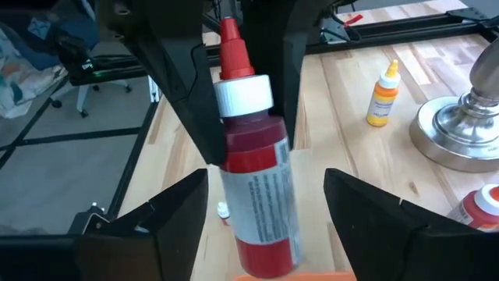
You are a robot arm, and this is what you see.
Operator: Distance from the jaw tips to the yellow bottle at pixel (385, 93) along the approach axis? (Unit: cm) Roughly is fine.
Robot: Around 29 cm forward.
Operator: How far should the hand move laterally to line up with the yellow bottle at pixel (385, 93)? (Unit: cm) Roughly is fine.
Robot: Around 20 cm to the right.
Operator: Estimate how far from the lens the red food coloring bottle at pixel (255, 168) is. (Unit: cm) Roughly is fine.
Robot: Close to 11 cm.
